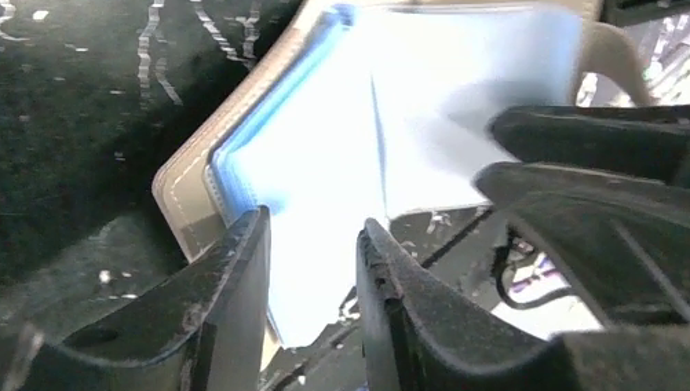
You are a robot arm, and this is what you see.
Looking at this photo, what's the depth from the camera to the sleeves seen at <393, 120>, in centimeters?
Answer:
18.0
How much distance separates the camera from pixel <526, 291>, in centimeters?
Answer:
48.6
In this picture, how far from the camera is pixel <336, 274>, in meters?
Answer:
0.196
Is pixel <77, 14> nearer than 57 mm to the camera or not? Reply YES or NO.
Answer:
NO
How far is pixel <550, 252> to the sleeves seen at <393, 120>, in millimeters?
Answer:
59
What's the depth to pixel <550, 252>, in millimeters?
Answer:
175
